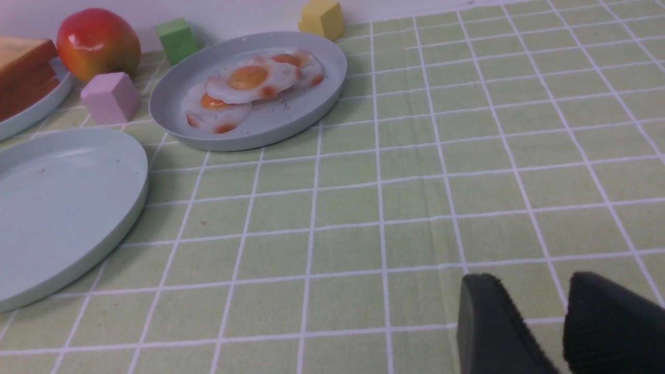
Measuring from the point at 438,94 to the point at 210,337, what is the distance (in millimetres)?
274

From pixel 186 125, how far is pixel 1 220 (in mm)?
162

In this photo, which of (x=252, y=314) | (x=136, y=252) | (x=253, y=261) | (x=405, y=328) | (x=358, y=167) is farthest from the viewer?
(x=358, y=167)

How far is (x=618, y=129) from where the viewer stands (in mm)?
347

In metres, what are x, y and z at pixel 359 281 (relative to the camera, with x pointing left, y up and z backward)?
(-0.010, -0.052, -0.285)

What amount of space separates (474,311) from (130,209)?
0.297m

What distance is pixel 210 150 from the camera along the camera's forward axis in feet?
1.320

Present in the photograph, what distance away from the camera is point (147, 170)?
1.180ft

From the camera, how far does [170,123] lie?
0.428 metres

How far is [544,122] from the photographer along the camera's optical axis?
0.365 meters

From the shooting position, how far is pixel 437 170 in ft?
1.129

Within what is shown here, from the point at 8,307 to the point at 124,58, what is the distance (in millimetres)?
283

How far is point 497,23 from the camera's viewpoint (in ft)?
1.599

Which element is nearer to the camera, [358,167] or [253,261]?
[253,261]

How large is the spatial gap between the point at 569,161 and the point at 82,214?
1.183ft

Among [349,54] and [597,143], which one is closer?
[597,143]

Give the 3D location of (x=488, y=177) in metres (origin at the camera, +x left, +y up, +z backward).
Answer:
(-0.103, 0.013, -0.332)

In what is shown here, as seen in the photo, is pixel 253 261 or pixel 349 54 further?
pixel 349 54

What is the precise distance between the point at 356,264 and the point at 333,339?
0.051m

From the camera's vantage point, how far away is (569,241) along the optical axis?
28.3 centimetres

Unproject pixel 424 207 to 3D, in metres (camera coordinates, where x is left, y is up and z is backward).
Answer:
(-0.056, -0.008, -0.320)

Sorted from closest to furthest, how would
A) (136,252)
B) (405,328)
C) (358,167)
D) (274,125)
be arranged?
(405,328) < (136,252) < (358,167) < (274,125)

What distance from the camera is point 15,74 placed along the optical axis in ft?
1.549
